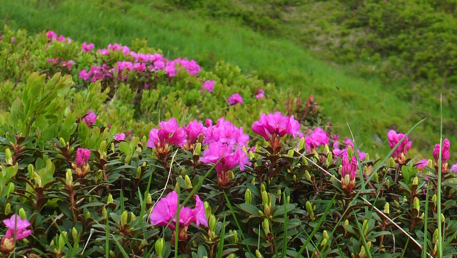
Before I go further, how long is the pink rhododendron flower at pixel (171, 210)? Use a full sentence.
The estimated length of the pink rhododendron flower at pixel (171, 210) is 4.7 cm.

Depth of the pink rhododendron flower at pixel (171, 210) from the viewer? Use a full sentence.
The camera sees the pink rhododendron flower at pixel (171, 210) at a depth of 50.1 cm.

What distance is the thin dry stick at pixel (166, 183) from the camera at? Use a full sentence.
Measured from the camera, the thin dry stick at pixel (166, 183) is 56.1 cm away.

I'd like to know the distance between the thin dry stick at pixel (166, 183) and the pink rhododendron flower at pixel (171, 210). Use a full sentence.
The thin dry stick at pixel (166, 183) and the pink rhododendron flower at pixel (171, 210) are 6.3 cm apart.

